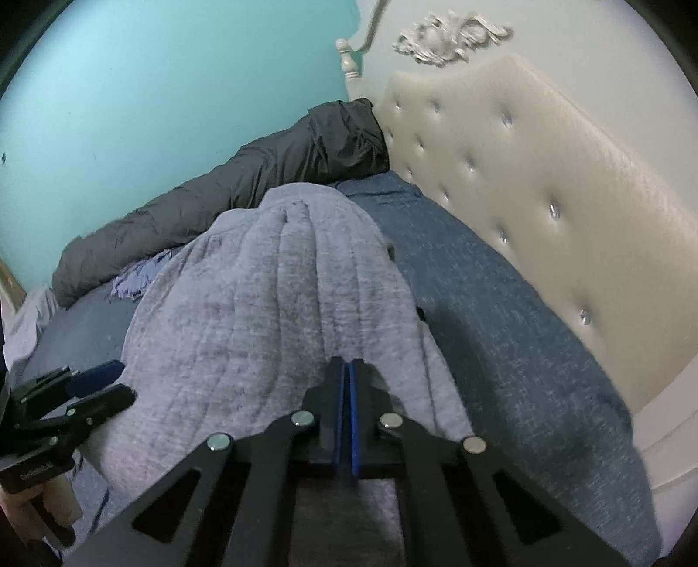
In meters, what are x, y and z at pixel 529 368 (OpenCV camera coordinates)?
(0.209, 0.076, 0.258)

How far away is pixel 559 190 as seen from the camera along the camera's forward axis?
22.4cm

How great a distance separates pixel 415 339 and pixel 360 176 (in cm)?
78.3

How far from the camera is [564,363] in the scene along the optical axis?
239 millimetres

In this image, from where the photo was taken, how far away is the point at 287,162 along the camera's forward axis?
76.0 centimetres

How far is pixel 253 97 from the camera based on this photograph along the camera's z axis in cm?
79.8

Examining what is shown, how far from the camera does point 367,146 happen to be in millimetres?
712

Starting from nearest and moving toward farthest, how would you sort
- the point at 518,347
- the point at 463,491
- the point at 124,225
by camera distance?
the point at 463,491 → the point at 518,347 → the point at 124,225

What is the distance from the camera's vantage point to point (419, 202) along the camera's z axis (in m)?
0.603

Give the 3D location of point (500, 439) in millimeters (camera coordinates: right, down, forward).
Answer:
(152, 138, 217)

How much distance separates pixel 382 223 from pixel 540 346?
420mm

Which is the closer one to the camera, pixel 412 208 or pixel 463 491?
pixel 463 491

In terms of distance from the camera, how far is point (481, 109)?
28.6cm

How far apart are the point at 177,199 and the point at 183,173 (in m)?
0.190

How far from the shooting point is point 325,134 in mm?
706

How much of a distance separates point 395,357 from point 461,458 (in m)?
0.065

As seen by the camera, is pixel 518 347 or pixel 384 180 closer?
pixel 518 347
